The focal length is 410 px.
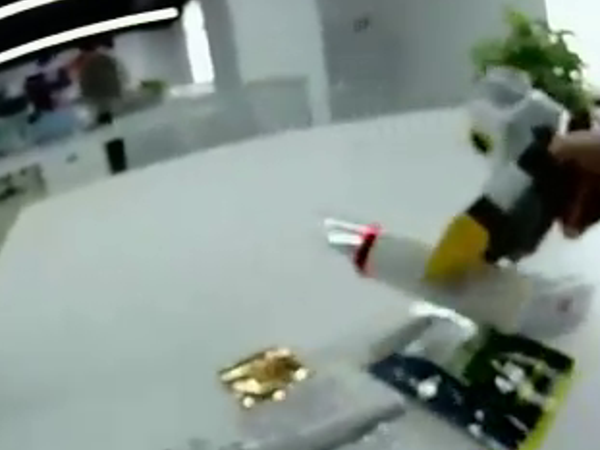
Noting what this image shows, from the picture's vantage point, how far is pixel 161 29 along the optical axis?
425.5 centimetres

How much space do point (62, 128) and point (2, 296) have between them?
3.05 metres

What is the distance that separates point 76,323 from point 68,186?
2.00 metres

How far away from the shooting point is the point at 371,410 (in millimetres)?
246

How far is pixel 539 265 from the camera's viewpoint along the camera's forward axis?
419 mm

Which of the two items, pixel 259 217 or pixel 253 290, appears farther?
pixel 259 217

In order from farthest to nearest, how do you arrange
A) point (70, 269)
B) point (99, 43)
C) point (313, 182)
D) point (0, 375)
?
point (99, 43), point (313, 182), point (70, 269), point (0, 375)

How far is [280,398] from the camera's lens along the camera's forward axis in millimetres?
251

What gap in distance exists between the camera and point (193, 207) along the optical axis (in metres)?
0.69

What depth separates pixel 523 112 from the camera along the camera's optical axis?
0.28 meters

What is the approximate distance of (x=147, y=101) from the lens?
3.39m

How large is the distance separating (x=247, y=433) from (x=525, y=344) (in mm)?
237

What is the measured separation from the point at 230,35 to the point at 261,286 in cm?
256.1

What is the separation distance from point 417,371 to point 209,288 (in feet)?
0.79

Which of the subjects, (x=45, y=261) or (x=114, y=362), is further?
(x=45, y=261)

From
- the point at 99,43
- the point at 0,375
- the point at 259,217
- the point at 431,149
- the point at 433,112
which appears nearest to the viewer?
the point at 0,375

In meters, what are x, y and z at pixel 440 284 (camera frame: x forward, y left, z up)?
(0.261, -0.095, -0.036)

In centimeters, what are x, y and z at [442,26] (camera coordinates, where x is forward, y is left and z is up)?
(252.0, -104.9, 140.2)

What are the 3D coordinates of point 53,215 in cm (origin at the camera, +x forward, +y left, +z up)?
(79.3, 54.2, 3.7)

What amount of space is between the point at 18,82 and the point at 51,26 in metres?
0.77

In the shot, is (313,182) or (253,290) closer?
(253,290)

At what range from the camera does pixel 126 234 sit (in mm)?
614

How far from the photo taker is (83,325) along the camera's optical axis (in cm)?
38.1
